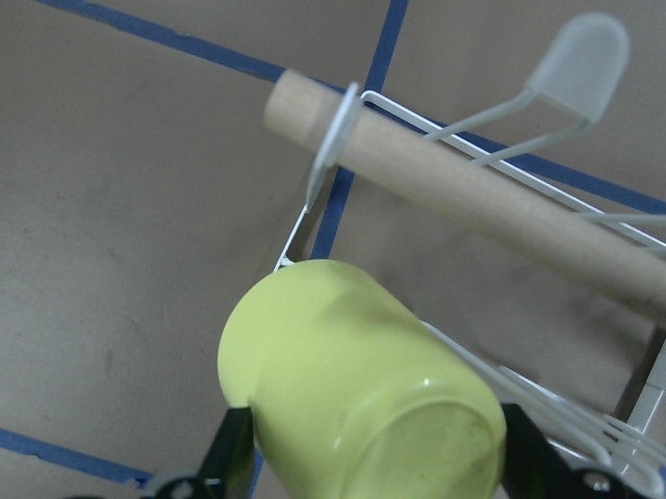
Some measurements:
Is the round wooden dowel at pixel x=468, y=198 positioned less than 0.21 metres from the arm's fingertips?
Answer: yes
